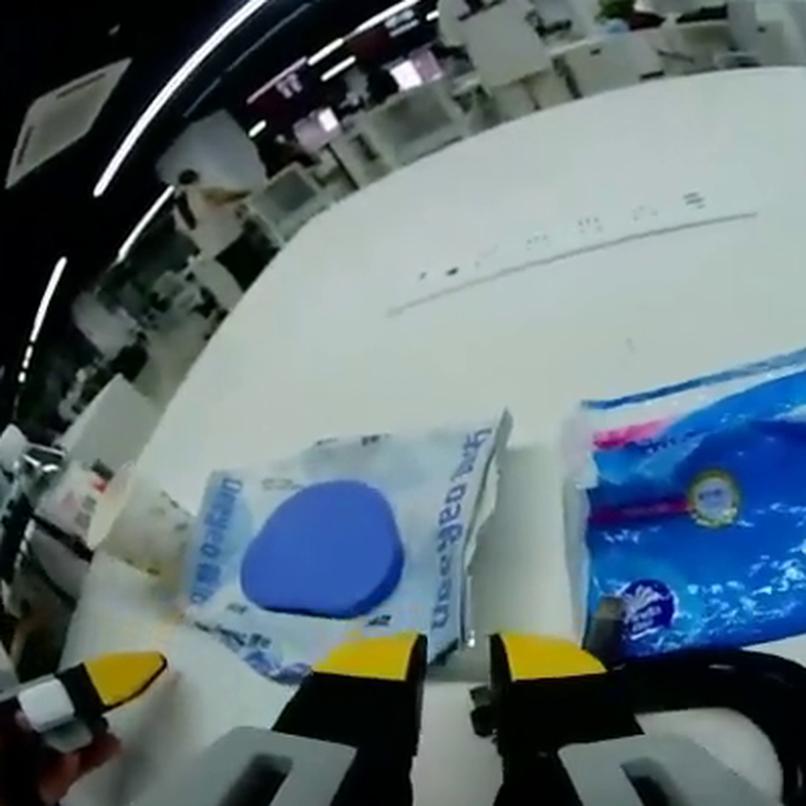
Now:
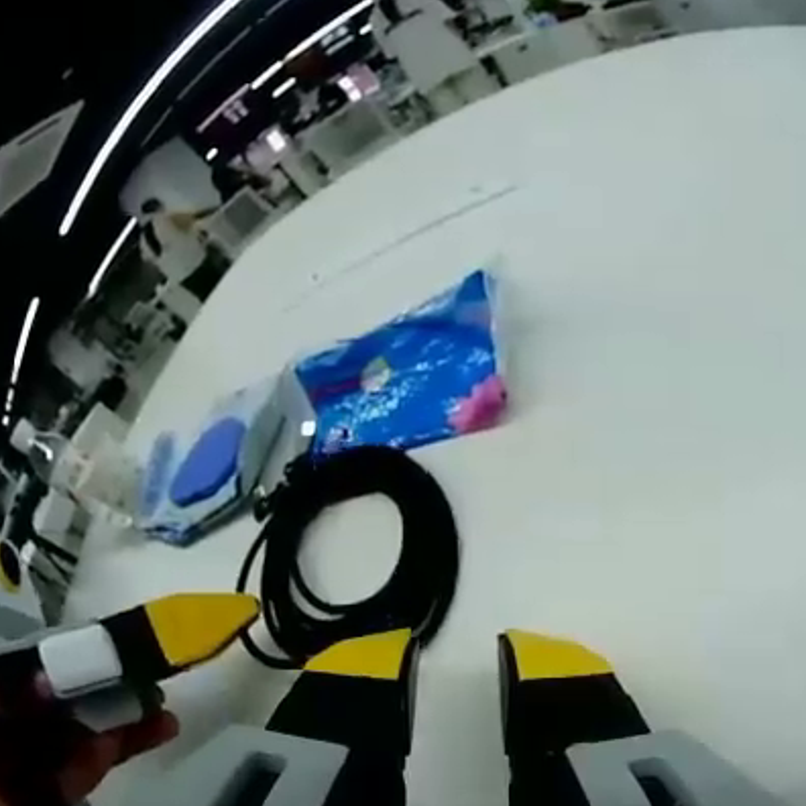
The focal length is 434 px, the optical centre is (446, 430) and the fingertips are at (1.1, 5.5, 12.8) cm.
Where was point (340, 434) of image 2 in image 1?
[655, 599]
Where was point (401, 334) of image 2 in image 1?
[752, 439]
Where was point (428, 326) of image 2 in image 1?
[800, 436]
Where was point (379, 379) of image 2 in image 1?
[719, 507]
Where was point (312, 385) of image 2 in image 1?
[604, 502]
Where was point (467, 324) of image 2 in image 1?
out of view
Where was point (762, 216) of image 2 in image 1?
out of view
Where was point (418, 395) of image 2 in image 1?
[791, 550]
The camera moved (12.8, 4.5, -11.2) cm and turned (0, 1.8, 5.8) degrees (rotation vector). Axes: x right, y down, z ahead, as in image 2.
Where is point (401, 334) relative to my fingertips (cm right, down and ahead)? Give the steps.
In image 1: (752, 439)
Lens distortion: too large to triangulate
Depth by eye ≈ 23.6 cm
Right of the camera = (x - centre x) · depth / focal length = (401 - 446) · 23.6 / 434 = -2.4 cm
Down from the camera = (y - centre y) · depth / focal length = (334 - 430) · 23.6 / 434 = -5.2 cm
Offset = (right, down, depth) - fingertips = (-2.4, -5.2, 23.6) - (1.1, 5.5, 12.8) = (-3.5, -10.7, 10.8) cm
Is that point where the fingertips would close? no
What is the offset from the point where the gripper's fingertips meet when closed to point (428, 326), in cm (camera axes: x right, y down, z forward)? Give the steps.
In image 1: (800, 436)
Lens distortion: too large to triangulate
Depth by eye ≈ 23.0 cm
Right of the camera = (x - centre x) · depth / focal length = (428 - 446) · 23.0 / 434 = -1.0 cm
Down from the camera = (y - centre y) · depth / focal length = (326 - 430) · 23.0 / 434 = -5.5 cm
Offset = (right, down, depth) - fingertips = (-1.0, -5.5, 23.0) - (1.1, 5.5, 12.8) = (-2.1, -11.0, 10.2) cm
Is that point where the fingertips would close? no
